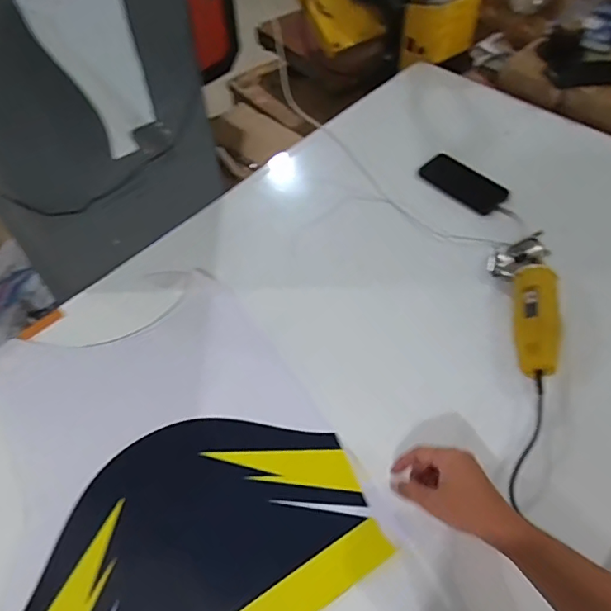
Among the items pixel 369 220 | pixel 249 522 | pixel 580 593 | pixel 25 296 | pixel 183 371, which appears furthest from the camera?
pixel 25 296

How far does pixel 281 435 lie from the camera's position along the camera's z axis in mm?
700

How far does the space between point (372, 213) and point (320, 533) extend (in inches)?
21.18

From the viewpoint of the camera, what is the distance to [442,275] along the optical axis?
83.6cm

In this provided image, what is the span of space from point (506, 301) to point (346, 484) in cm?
36.8

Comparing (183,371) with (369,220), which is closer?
(183,371)

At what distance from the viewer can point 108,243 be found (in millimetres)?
877

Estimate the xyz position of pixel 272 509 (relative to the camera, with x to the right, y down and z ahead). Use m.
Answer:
(-0.042, 0.256, 0.646)

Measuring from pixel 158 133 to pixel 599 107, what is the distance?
0.890 meters

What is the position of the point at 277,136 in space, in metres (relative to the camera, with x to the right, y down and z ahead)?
(-0.074, -0.449, 1.369)

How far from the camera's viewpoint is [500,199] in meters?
0.936

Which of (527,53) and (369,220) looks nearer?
(369,220)

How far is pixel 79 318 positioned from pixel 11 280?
0.818 metres

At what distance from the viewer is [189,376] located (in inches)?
30.05

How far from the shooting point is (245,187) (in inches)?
37.49

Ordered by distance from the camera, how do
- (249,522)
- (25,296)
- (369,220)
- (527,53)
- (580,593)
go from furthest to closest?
(25,296) → (527,53) → (369,220) → (249,522) → (580,593)

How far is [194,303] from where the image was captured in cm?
79.6

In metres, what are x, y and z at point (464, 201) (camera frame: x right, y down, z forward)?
(0.289, -0.190, 0.934)

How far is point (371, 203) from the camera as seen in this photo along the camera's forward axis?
3.044 ft

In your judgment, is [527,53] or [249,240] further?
[527,53]

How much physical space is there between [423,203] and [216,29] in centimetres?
67.5

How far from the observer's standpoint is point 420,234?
89.7cm

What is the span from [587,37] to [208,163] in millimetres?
926
